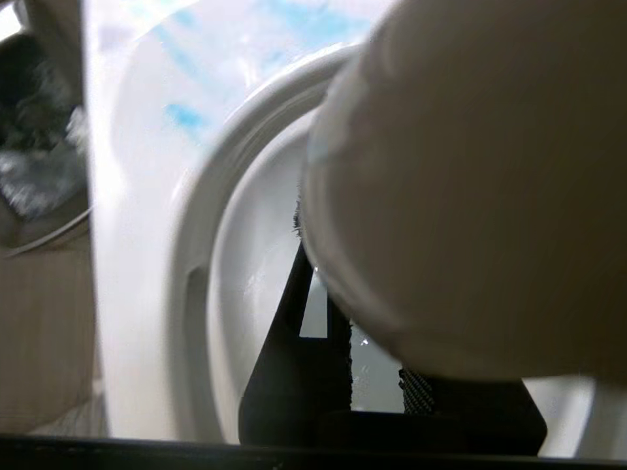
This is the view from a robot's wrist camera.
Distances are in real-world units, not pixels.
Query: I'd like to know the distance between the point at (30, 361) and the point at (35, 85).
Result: 38.8 cm.
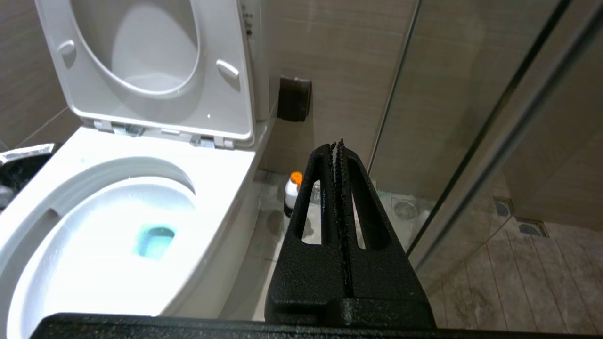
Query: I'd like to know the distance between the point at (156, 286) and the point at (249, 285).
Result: 44.3 cm.
